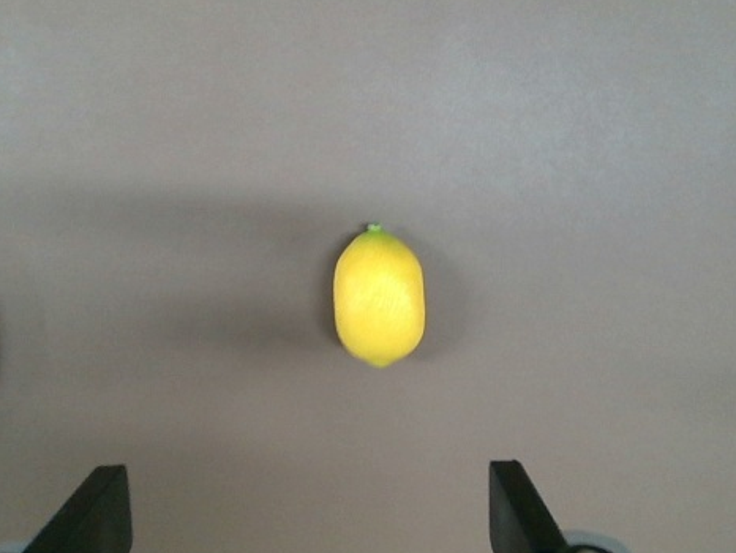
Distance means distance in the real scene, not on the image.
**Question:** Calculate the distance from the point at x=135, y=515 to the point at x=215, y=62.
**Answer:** About 34.8 centimetres, straight-line.

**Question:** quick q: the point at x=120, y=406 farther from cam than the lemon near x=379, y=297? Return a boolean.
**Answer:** True

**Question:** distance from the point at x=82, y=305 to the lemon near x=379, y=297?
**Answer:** 23.1 centimetres

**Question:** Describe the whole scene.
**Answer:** A single yellow lemon with a green tip lies on a plain grayish surface, with soft shadows around it. Two dark gripper fingers reach in from the bottom edge of the view, spread apart.

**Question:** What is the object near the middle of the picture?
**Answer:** A yellow lemon

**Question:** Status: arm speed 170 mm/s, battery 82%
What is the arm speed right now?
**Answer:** 170 mm/s

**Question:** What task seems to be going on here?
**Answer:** The open gripper seems to be lining up to pick up the lemon.

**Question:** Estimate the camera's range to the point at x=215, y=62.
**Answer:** That's 41.2 centimetres.

